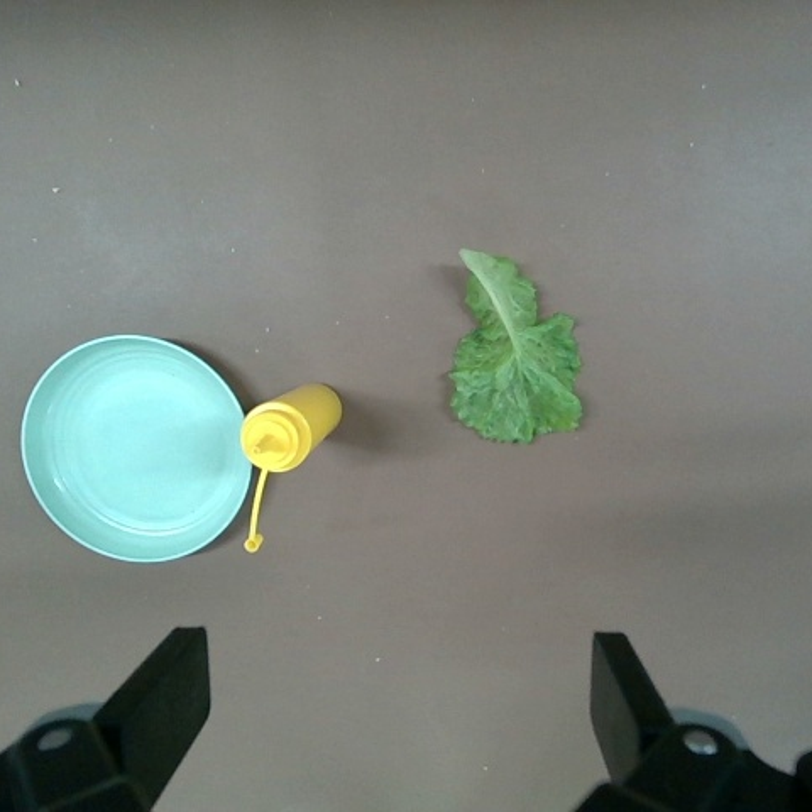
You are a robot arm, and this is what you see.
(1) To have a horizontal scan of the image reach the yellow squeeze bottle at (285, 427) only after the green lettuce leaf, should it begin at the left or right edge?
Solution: right
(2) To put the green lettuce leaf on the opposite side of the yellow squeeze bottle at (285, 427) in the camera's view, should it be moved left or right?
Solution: left
